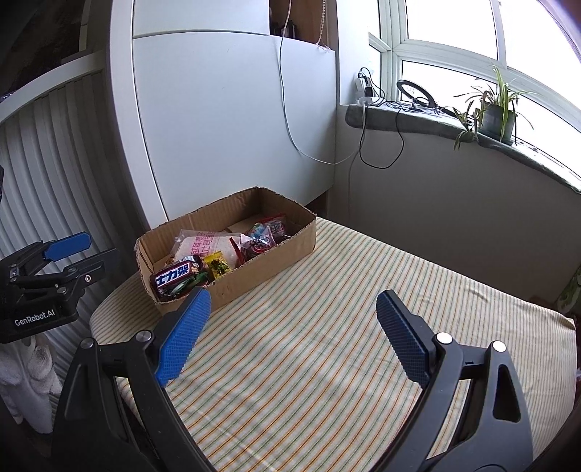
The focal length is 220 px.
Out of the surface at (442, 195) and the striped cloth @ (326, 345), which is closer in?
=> The striped cloth @ (326, 345)
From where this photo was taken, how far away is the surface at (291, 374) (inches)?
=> 7.9 in
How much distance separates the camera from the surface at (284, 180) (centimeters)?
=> 60.6 cm
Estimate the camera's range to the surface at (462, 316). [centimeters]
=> 22.9 cm
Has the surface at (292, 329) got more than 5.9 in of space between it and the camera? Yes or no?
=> Yes
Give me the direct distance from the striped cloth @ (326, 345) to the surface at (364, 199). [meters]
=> 0.627 m
